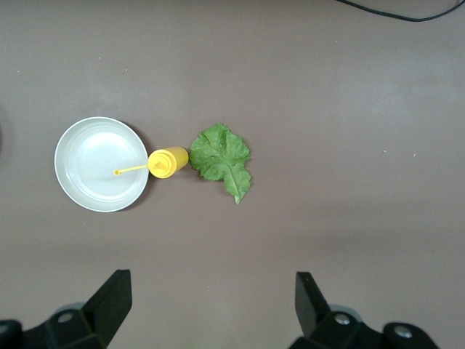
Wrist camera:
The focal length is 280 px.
Prompt: will need to grip the cream plate at pixel (99, 145), how wide is it
(A) 10.5 cm
(B) 17.4 cm
Response: (B) 17.4 cm

Prompt: Estimate the lettuce leaf at pixel (220, 153)'s real width, not how big it looks in the image.
(A) 6.8 cm
(B) 29.6 cm
(C) 14.2 cm
Response: (C) 14.2 cm

